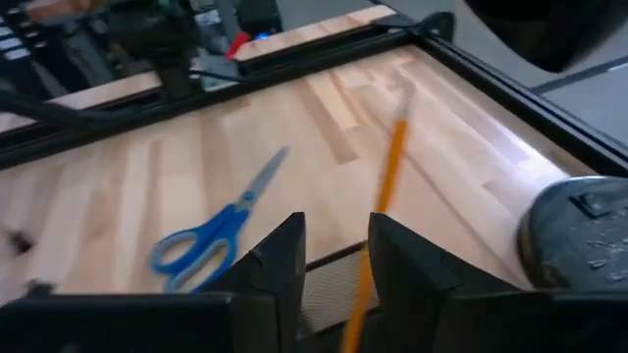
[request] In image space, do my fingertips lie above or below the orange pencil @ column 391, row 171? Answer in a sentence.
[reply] The fingertips appear below the orange pencil @ column 391, row 171 in the camera image.
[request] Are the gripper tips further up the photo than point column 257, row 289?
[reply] Yes.
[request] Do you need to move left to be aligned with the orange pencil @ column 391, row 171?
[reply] No.
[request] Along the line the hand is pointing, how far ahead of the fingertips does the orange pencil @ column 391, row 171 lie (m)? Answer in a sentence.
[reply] For the fingertips to be even with the orange pencil @ column 391, row 171, the arm must advance 0.212 m.
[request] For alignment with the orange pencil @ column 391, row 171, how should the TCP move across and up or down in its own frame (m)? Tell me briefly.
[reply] You'd move 0.069 m right and 0.056 m down.
